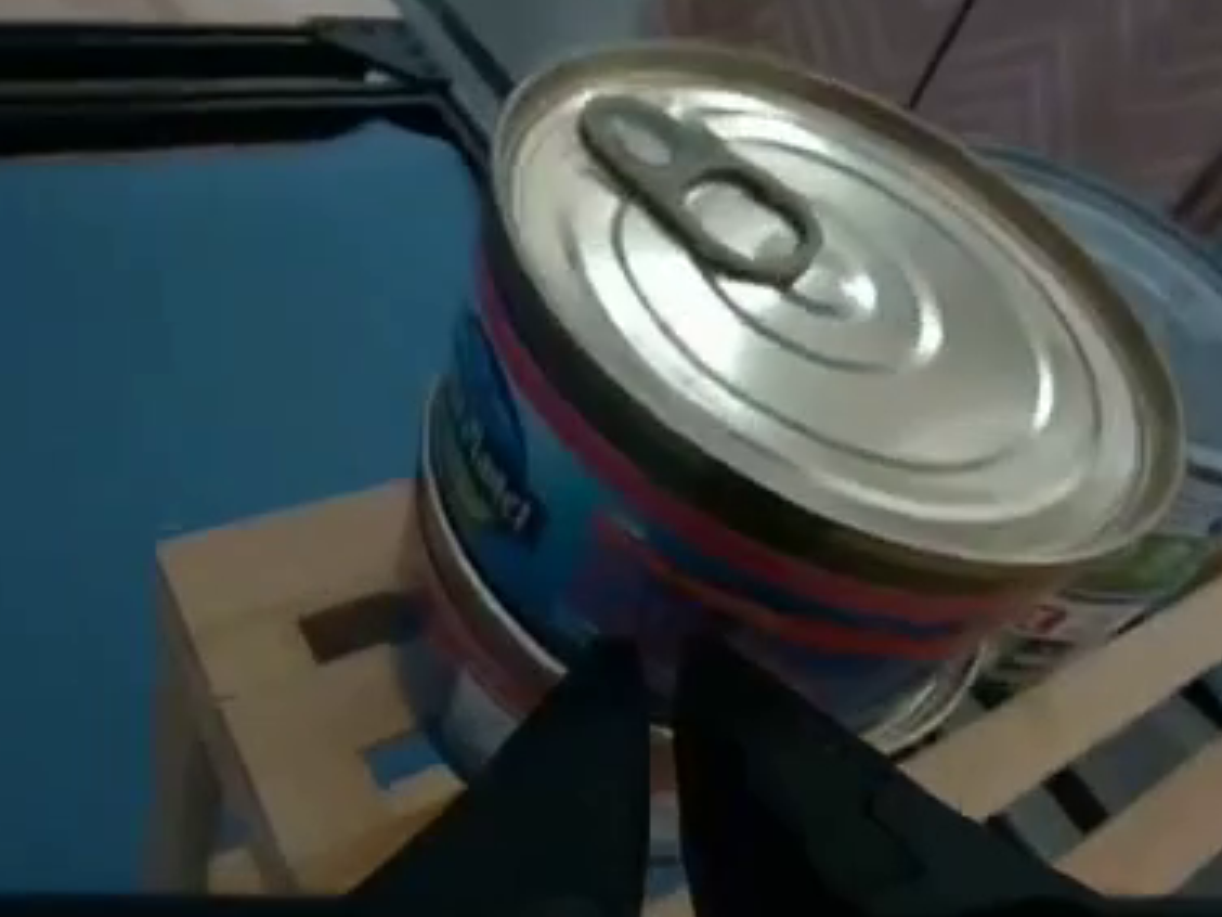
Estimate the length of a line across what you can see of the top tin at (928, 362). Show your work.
Physical size ≈ 8.5 cm
Opposite edges: (498, 147), (1175, 486)
Size in pixels = √((1175 − 498)² + (486 − 147)²) = 757 px
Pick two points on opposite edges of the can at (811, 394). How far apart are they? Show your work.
Physical size ≈ 8.2 cm
Opposite edges: (465, 315), (1178, 479)
Size in pixels = √((1178 − 465)² + (479 − 315)²) = 732 px
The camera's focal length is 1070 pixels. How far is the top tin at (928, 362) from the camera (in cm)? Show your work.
Distance = focal length × physical size / size in pixels = 1070 × 8.5 / 757 = 12.0 cm
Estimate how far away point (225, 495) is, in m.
0.384
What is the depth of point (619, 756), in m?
0.078
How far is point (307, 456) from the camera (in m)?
0.407
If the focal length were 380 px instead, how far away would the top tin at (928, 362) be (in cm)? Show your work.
Distance = focal length × physical size / size in pixels = 380 × 8.5 / 757 = 4.3 cm
